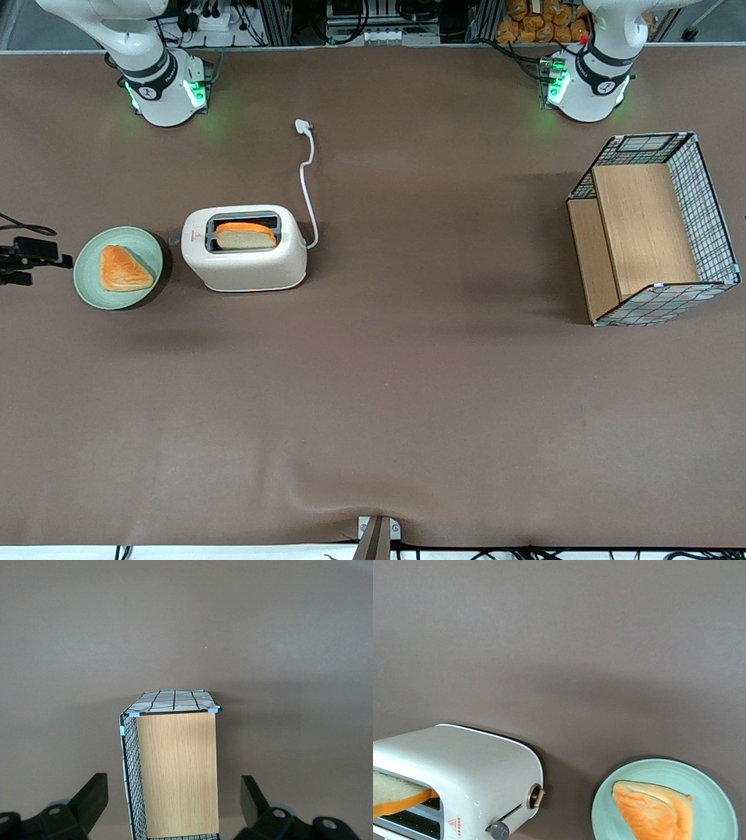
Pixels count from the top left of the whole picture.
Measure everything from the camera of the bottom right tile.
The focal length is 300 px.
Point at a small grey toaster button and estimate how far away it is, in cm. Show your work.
Location: (498, 830)
Edges: (492, 824), (506, 839)
Apparent size = sqrt((506 - 492)^2 + (839 - 824)^2) = 21 px
Real size ≈ 2.4 cm
Depth = focal length * real size / apparent size = 300 * 2.4 / 21 = 34.3 cm
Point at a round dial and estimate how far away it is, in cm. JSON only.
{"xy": [534, 796], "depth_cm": 44.6}
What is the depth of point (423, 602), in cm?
48.5
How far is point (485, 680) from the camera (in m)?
0.480
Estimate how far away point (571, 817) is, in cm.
48.6
